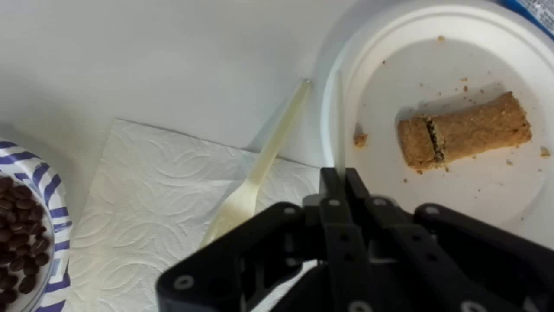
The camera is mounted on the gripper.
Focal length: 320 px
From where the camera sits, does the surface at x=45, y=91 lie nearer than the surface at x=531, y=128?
Yes

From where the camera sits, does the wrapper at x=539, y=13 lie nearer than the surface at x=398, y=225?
No

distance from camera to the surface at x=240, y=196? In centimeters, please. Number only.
21.6

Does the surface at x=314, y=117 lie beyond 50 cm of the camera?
No

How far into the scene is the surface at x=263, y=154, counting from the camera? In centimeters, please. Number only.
22.0

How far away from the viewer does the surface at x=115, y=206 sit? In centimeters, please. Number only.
21.2

